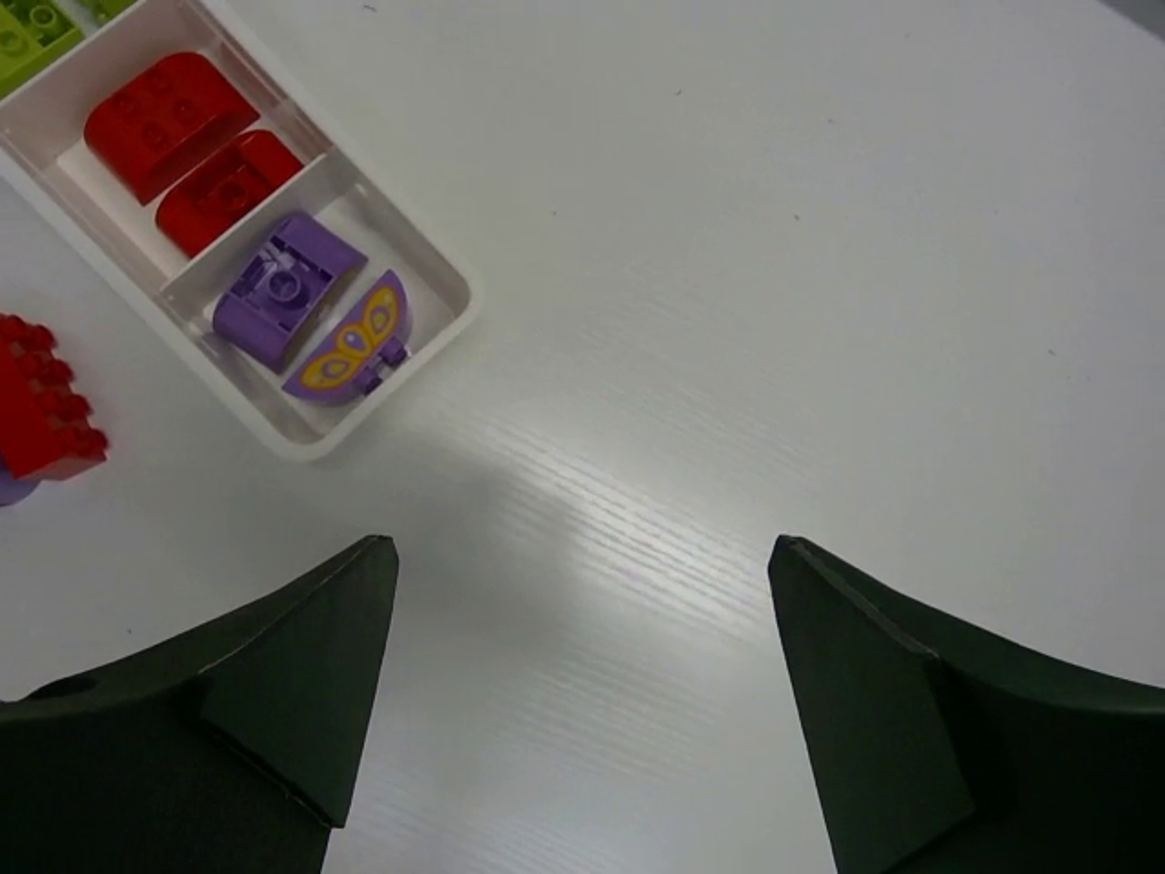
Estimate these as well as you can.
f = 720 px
**Question:** Dragging the yellow-green lego at pixel [42, 40] to the left in the image: away from the centre or toward the centre?
**Answer:** away from the centre

**Question:** If something struck the yellow-green lego at pixel [42, 40] on its left as seen in the photo, would the yellow-green lego at pixel [42, 40] move toward the middle or the edge of the frame?
**Answer:** the middle

